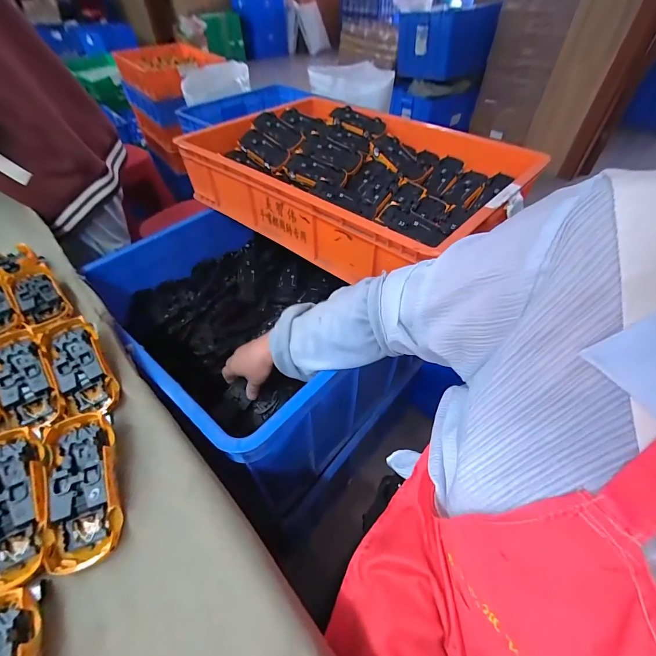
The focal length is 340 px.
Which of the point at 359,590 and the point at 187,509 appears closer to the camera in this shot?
the point at 187,509

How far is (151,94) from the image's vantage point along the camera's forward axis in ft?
5.433

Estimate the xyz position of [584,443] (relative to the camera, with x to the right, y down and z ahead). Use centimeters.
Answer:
(14.0, 6.3, 18.3)

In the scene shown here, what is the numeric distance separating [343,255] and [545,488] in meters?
0.408

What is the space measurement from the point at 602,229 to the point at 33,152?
887 mm

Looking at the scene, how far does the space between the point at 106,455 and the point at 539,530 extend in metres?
0.352

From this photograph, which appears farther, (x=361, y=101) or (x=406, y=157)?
(x=361, y=101)

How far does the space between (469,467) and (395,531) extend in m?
0.189

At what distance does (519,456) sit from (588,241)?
133 millimetres

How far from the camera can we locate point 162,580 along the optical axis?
0.881 ft

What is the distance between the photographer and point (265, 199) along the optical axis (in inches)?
22.91

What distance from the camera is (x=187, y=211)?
117.9cm

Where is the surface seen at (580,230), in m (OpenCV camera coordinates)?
(0.133, -0.052, 0.177)

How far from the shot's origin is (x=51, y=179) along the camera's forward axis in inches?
26.69

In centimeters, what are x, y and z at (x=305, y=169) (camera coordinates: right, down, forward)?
(-4.4, -30.5, 64.6)

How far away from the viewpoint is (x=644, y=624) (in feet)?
0.492

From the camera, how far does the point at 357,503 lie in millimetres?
926

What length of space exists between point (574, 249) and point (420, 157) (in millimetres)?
575

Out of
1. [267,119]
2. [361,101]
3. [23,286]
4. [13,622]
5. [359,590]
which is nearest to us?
[13,622]

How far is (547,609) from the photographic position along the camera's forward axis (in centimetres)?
19.6

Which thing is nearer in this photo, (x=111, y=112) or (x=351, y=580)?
(x=351, y=580)

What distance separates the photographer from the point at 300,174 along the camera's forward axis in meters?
0.639

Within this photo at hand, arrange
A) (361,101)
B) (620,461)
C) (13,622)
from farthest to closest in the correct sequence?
(361,101) → (13,622) → (620,461)
